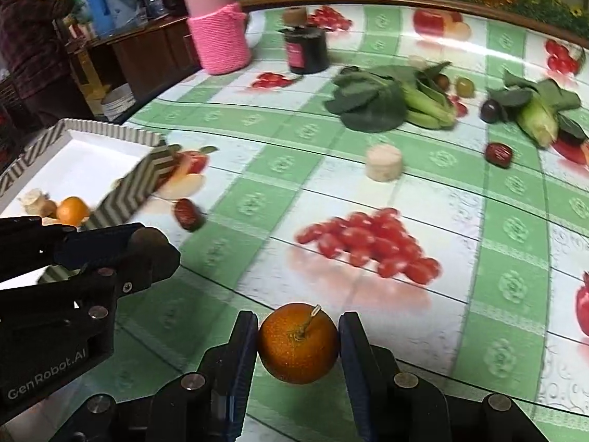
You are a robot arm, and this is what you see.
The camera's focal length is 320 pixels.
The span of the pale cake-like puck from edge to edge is 27 mm.
